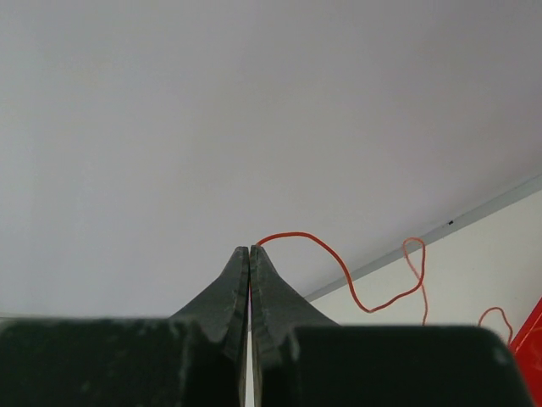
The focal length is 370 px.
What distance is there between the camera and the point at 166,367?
1.16 inches

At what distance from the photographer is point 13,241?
58.1 cm

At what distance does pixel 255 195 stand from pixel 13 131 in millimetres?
292

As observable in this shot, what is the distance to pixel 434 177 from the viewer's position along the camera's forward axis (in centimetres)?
48.0

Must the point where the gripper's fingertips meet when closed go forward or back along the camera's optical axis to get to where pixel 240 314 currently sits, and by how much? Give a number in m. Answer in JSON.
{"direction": "back", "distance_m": 0.069}

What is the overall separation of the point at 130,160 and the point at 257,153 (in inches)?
5.99

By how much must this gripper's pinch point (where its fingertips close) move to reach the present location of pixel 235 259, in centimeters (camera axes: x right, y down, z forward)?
(-0.4, -0.1, -2.9)

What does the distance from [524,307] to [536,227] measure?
98mm

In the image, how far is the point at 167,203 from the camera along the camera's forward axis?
50.8cm

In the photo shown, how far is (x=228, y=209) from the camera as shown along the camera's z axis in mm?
524

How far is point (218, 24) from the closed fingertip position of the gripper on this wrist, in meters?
0.227

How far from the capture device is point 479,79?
0.353 m

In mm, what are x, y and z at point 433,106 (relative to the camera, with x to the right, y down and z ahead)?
(164, -99, 379)

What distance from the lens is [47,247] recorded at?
603 millimetres

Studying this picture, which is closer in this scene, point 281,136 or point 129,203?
point 281,136

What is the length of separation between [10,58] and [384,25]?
0.327m

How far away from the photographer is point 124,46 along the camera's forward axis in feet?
1.022

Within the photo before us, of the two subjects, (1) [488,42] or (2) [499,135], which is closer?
(1) [488,42]

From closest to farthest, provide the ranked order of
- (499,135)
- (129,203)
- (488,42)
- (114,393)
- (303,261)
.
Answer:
1. (114,393)
2. (488,42)
3. (499,135)
4. (129,203)
5. (303,261)

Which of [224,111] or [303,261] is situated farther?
[303,261]

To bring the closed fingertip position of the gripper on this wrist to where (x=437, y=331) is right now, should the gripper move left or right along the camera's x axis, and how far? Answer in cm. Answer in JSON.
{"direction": "right", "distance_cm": 2.3}

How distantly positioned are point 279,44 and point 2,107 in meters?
0.289

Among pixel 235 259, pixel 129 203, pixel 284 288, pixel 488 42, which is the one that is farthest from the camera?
pixel 129 203

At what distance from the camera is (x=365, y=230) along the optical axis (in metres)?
0.593

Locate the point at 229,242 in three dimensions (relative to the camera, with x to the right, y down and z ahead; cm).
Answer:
(-7.1, 6.6, 60.9)

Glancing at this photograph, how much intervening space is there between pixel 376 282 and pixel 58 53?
1.908ft

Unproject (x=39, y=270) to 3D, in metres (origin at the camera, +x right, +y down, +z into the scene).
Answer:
(-0.447, 0.128, 0.680)
